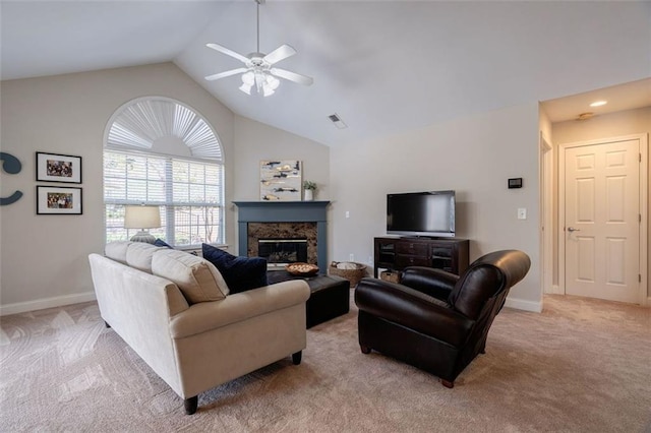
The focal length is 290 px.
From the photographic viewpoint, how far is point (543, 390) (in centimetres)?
179

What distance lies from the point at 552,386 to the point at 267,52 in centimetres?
412

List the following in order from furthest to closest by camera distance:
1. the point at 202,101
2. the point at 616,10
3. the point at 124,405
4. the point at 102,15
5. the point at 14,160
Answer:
the point at 202,101
the point at 14,160
the point at 102,15
the point at 616,10
the point at 124,405

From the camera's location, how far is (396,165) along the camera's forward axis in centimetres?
440

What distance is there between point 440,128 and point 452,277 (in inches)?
92.7

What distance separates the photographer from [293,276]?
3.13m

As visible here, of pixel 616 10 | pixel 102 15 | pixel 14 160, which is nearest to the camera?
pixel 616 10

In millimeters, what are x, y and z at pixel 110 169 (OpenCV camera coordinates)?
(-2906, -639, 3934)

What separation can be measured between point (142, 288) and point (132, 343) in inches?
26.5

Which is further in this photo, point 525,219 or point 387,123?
point 387,123

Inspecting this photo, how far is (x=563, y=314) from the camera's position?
3129 millimetres

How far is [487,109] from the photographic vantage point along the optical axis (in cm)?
348

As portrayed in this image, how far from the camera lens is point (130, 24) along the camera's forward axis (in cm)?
294

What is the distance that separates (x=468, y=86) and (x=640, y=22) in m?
1.29

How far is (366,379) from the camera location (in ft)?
6.25

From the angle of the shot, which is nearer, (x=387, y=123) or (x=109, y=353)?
(x=109, y=353)

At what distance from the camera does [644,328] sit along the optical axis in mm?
2730

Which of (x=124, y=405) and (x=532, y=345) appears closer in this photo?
(x=124, y=405)

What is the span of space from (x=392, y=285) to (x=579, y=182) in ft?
11.5

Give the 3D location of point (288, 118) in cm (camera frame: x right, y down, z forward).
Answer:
(-61, -161, 477)

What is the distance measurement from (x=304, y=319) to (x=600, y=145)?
4.26 metres

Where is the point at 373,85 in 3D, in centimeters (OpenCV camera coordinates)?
(59, -159, 353)

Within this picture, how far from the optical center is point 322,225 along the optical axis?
5.21 meters
